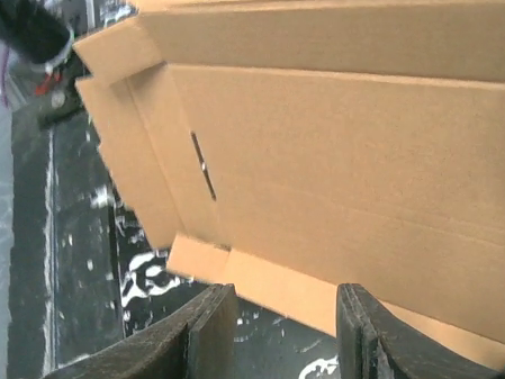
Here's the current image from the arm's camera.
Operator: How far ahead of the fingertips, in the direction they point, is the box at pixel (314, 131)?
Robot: 8.6 cm.
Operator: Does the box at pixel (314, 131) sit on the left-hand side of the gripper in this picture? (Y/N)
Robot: N.
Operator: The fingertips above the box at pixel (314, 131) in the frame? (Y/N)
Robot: N.
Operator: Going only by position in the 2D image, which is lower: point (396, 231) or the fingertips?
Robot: The fingertips.
